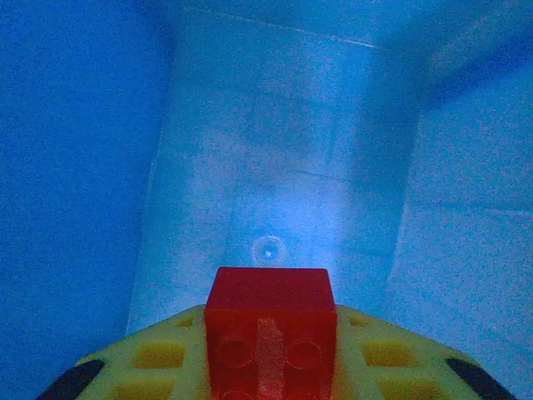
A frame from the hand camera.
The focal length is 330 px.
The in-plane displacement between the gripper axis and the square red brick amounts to 0.1 centimetres to the left and 1.7 centimetres up.
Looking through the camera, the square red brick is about 7.4 centimetres away.
